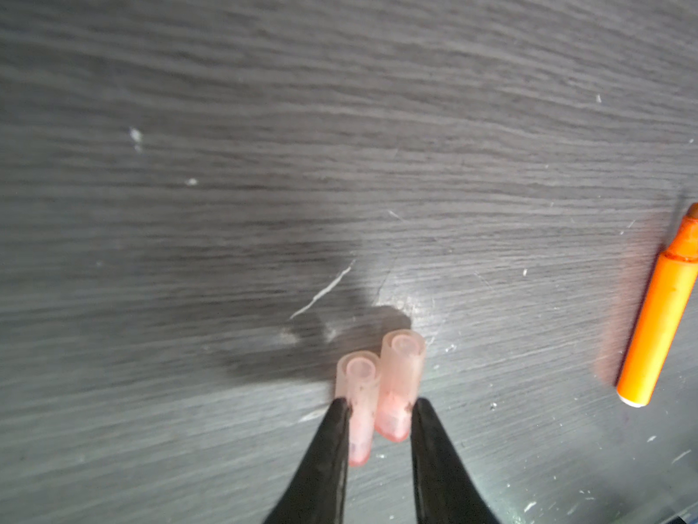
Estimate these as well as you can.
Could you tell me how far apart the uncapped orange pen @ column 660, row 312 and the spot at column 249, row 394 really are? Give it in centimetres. 20.1
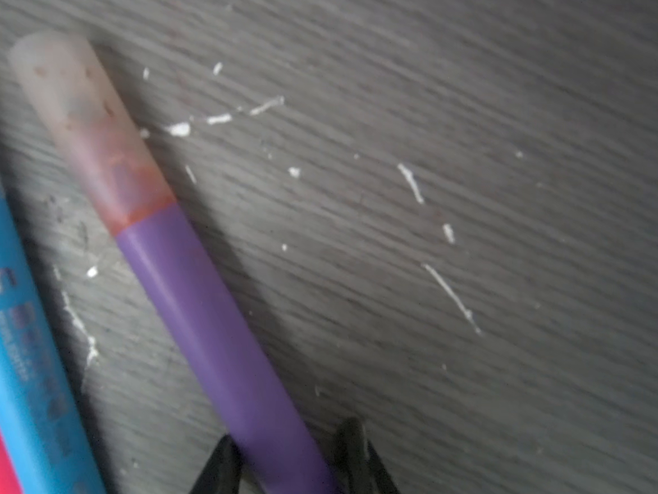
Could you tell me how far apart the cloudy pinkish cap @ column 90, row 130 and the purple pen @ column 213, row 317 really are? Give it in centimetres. 4.2
